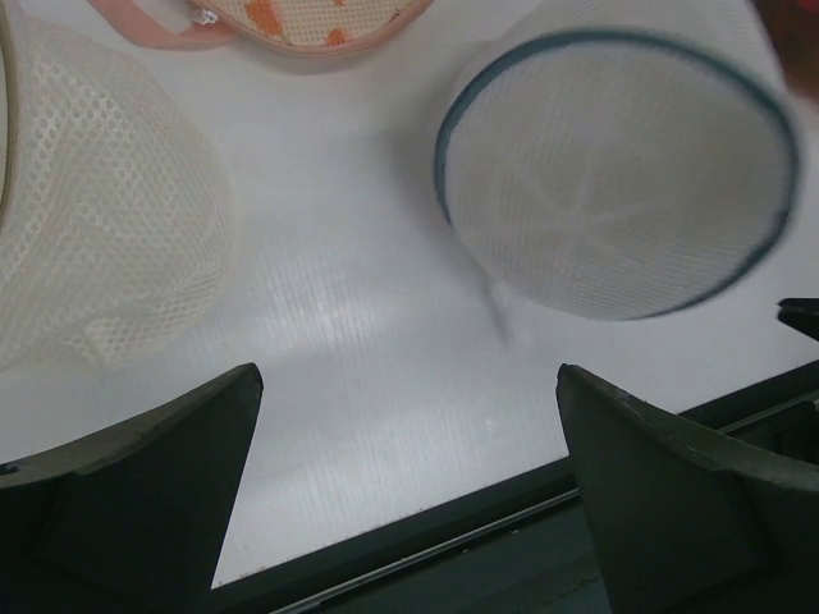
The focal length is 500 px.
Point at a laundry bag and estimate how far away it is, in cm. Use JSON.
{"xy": [118, 205], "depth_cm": 22.2}
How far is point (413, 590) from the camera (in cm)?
33.5
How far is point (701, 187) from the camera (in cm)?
22.1
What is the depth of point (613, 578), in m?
0.108
